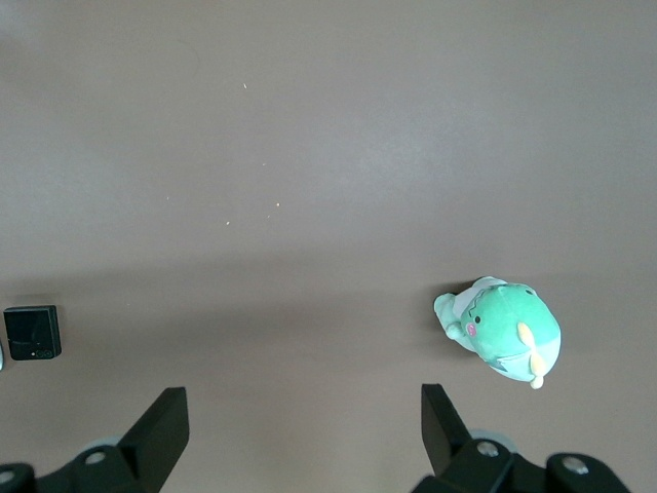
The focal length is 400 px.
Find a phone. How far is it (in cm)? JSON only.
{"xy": [32, 333], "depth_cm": 61.7}
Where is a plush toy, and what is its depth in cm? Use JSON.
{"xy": [504, 329], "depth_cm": 43.6}
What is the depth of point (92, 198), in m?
0.603
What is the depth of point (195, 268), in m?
0.615
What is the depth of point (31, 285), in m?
0.622
